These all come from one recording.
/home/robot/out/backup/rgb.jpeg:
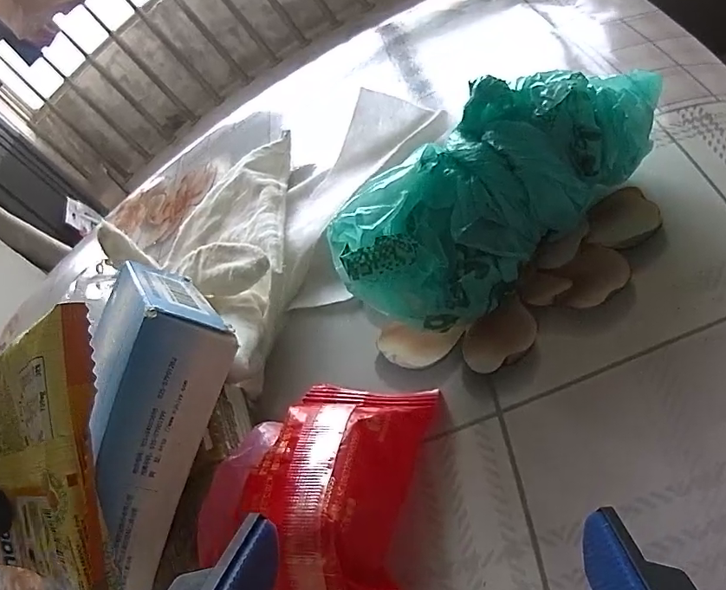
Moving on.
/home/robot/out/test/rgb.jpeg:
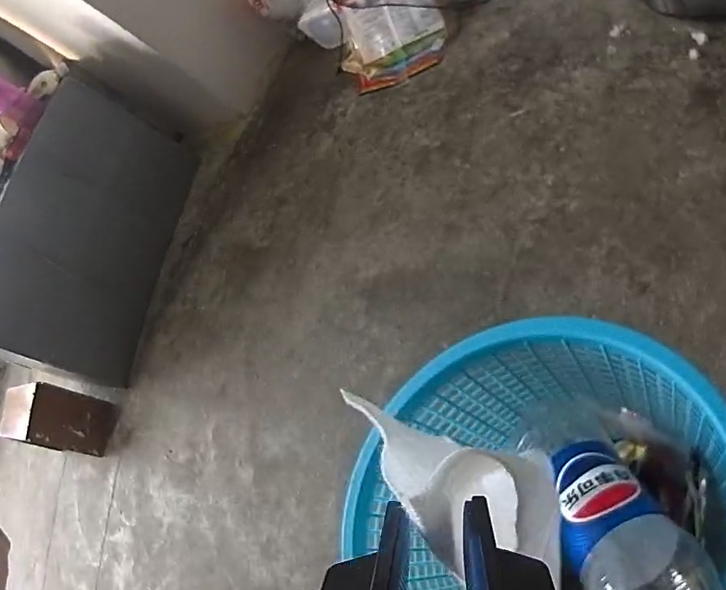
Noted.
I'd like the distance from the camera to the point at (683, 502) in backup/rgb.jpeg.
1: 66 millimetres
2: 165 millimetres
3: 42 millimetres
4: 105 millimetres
4
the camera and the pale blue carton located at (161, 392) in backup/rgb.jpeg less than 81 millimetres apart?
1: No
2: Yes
1
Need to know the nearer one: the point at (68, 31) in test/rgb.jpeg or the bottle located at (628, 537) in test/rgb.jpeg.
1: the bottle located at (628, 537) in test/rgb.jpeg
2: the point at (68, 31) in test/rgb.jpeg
1
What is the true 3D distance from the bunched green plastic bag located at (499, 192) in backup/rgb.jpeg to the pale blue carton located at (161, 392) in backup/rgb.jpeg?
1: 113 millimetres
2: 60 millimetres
1
